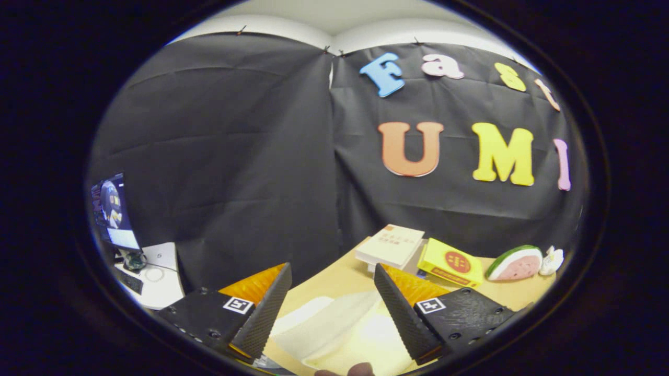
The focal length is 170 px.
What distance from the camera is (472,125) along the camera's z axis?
1.764 ft

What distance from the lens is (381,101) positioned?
0.813 metres

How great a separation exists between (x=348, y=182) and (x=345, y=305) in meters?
0.777

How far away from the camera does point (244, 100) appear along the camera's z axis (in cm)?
59.0

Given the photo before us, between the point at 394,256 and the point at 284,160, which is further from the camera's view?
the point at 284,160

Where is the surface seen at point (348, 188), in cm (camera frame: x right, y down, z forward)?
(5.6, -1.7, 101.0)

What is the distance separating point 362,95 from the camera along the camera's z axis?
87.0 centimetres

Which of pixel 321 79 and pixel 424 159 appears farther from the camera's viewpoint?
pixel 321 79

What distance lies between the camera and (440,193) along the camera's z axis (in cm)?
69.5

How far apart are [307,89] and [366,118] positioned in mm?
407

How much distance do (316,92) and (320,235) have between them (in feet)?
3.288

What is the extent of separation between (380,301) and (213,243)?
2.529ft

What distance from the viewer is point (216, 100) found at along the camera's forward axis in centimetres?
48.5

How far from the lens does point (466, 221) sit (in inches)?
24.21

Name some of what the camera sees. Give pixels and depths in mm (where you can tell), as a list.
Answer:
- white book (389,245): 527 mm
- monitor (112,211)
- watermelon-slice toy (515,263)
- yellow book (452,263): 392 mm
- white desk (157,282)
- wooden table (339,277): 505 mm

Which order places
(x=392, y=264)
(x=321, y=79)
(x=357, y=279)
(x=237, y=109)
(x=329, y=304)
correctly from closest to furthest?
(x=329, y=304)
(x=392, y=264)
(x=357, y=279)
(x=237, y=109)
(x=321, y=79)

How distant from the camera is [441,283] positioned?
1.279 ft

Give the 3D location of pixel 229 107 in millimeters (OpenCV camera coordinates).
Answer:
(-501, -437, 550)
